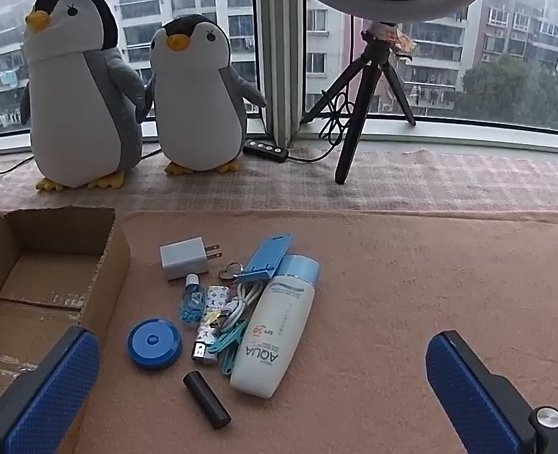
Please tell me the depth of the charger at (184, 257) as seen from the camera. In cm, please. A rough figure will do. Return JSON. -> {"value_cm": 40}
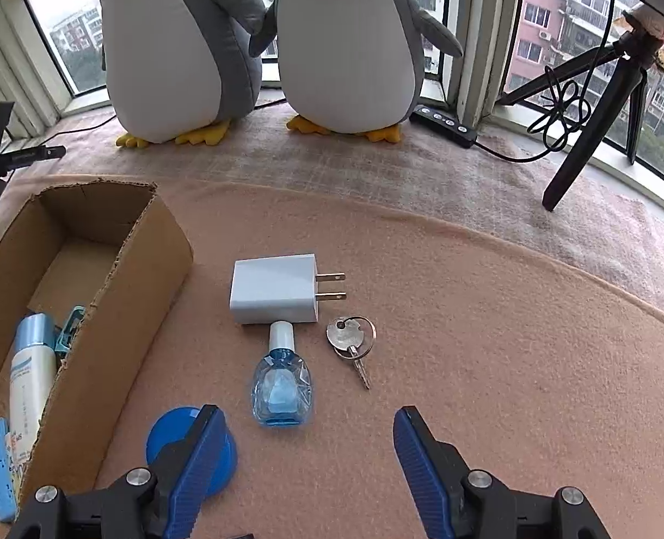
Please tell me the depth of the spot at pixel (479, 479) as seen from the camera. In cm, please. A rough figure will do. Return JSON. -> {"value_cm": 7}
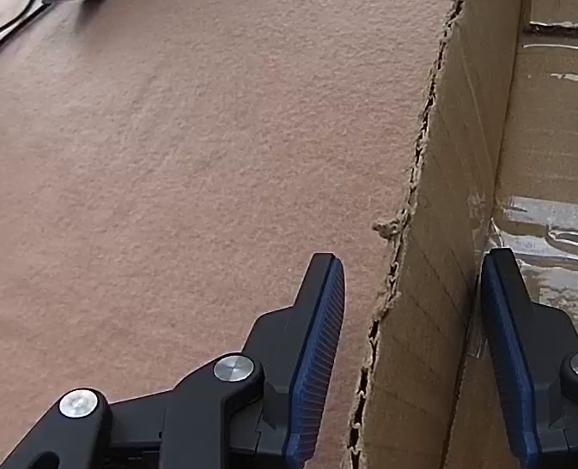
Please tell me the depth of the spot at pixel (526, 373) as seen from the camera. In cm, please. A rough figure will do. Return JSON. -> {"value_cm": 8}
